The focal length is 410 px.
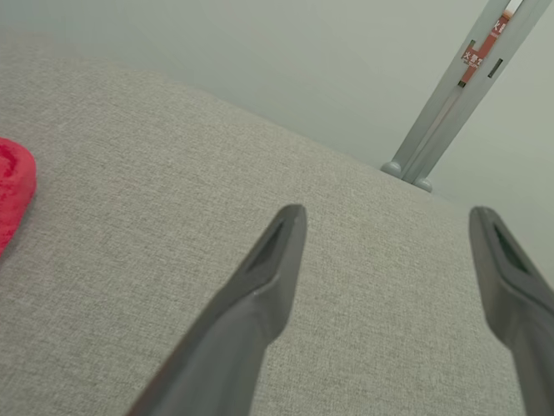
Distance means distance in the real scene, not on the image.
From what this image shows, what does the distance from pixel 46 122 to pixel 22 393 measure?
19.4cm

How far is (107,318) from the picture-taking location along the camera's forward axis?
22.2 centimetres

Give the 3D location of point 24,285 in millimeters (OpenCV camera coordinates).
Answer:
(-117, 37, 224)

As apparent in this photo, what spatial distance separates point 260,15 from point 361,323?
560 mm

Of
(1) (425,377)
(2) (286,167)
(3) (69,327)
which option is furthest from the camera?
(2) (286,167)

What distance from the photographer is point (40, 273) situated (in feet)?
0.757

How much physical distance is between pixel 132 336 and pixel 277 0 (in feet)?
1.900

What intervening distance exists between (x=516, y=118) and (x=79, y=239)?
26.77 inches

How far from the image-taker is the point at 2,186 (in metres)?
0.234

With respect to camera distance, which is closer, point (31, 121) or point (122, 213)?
point (122, 213)

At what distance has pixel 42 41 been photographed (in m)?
0.420

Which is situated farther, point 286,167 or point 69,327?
point 286,167

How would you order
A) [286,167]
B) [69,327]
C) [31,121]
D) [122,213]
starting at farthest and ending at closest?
[286,167], [31,121], [122,213], [69,327]

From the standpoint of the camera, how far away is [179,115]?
0.384 metres

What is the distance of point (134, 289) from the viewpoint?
0.237 meters

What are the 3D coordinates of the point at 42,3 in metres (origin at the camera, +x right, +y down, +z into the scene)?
(-0.369, -0.328, 0.731)

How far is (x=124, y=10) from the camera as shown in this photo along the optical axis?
70.7 cm

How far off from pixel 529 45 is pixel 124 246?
0.646 metres

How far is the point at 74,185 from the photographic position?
28.0cm

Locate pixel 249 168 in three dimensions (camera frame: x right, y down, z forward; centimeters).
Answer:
(-2.1, -3.3, 35.1)

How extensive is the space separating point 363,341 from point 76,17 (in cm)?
72.2

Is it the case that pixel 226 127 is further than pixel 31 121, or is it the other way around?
pixel 226 127

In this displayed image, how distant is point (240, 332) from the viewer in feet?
0.251
